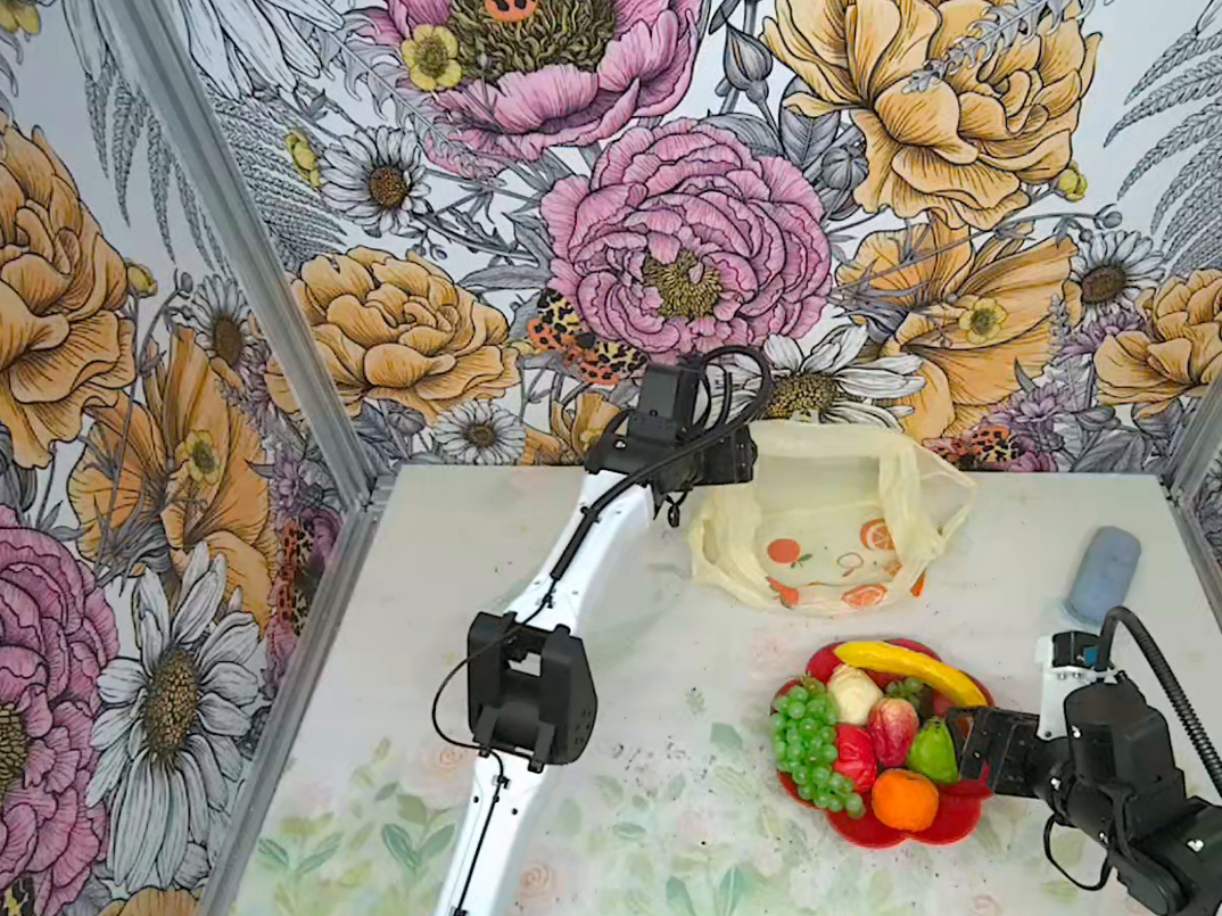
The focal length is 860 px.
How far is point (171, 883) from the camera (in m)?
0.864
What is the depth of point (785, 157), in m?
0.929
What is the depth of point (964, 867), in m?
0.889
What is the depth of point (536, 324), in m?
1.085
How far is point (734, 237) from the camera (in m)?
1.002
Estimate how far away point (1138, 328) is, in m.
1.093
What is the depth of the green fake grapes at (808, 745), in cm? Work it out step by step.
Edges: (791, 682), (826, 808)
True size ~ 13.4 cm
Size in pixels = sqrt((826 - 791)**2 + (808 - 682)**2) = 131 px
Distance = focal length * true size / size in pixels = 860 * 13.4 / 131 = 88.0 cm
